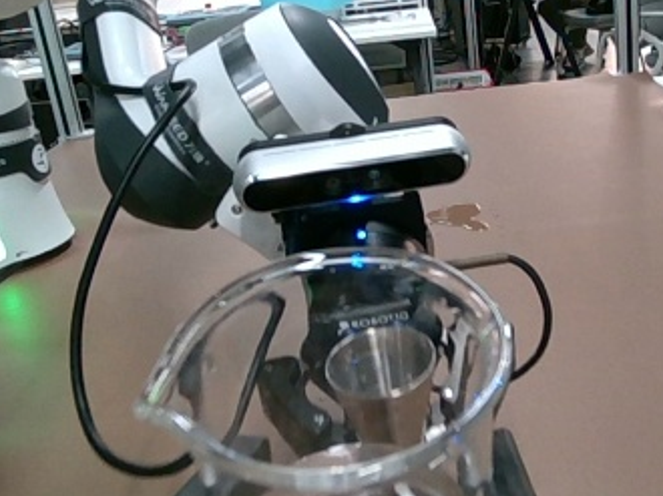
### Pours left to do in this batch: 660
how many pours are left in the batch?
There are 660 pours left.

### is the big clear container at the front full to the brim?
No, it isn't filled to the brim.

### What distance is the point at (x=43, y=416) from the camera at?
68.8cm

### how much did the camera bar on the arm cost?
Can't tell from a photo.

### Which sits further from the lens, the point at (x=631, y=163) or the cup seen at (x=340, y=480)?
The point at (x=631, y=163)

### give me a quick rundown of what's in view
A clear spouted beaker fills the foreground, with a white and black robot arm behind it over a brown tabletop. The arm has a silver and black camera bar with blue lights, and a small clear cup is visible at its gripper. Part of another white machine is on the left, and there are desks and clutter in the background.

